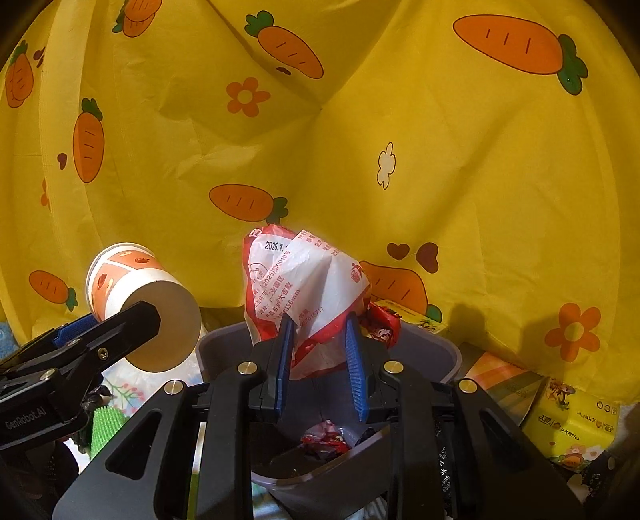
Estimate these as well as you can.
Operator: What distance separates the carrot-print yellow cloth @ <440, 159> from the camera?
Robot: About 10.5 inches from the camera.
Operator: Depth reading at the red-and-white wrapper @ <303, 296>?
Robot: It's 4.4 inches away.
Operator: Depth estimate for point <507, 275>, please.
Robot: I'd estimate 9.5 inches.
Operator: Distance of point <233, 213> from the lens?
Robot: I'd say 19.3 inches.
Operator: Camera distance of point <127, 188>?
Robot: That's 13.8 inches.
Operator: Roughly how far is the carrot-print yellow cloth @ <440, 159> from the red-and-white wrapper @ <303, 296> in the actual scene?
Robot: Close to 10.6 inches.
Operator: Which one is farther, camera-wise: point <505, 343> or point <241, 189>?
Robot: The farther one is point <241, 189>.
Operator: Give the depth of point <483, 233> relative to the camera.
Robot: That's 10.3 inches.
